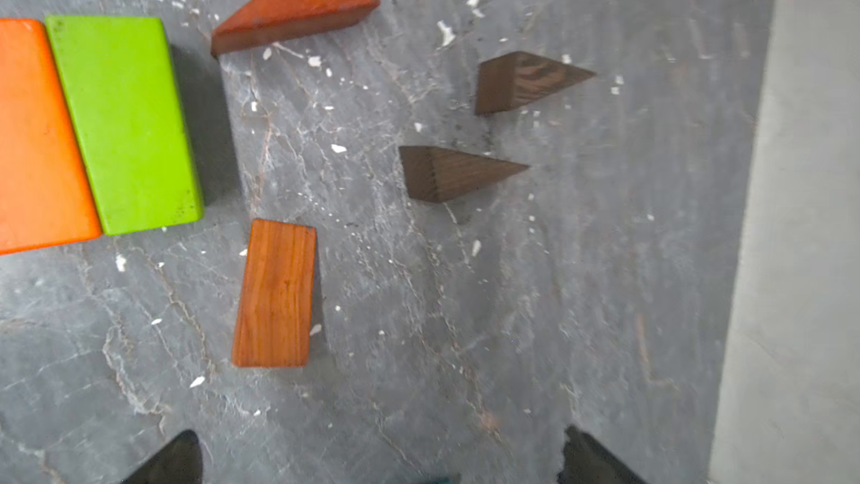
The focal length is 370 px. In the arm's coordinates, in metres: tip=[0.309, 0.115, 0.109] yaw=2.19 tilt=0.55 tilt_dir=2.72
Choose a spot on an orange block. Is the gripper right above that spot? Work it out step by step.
Orange block: pixel (276, 292)
Going straight down, the gripper lands at: (311, 328)
Gap right in the image ≈ -0.013 m
Gap up in the image ≈ 0.015 m
Image right, in the arm's axes = (cos(yaw), sin(yaw)) = (cos(2.19), sin(2.19)) = (-0.580, 0.814)
Image up, in the arm's axes = (-sin(yaw), cos(yaw)) = (-0.814, -0.580)
Move = gap right × image right + gap up × image up = -0.013 × (-0.580, 0.814) + 0.015 × (-0.814, -0.580) = (-0.005, -0.019) m
Target = tip + move = (0.309, 0.115) + (-0.005, -0.019) = (0.304, 0.096) m
Length of the move = √((-0.005)² + (-0.019)²) = 0.01965 m
Lined up (within 0.02 m)? 0.01965 < 0.02, so yes
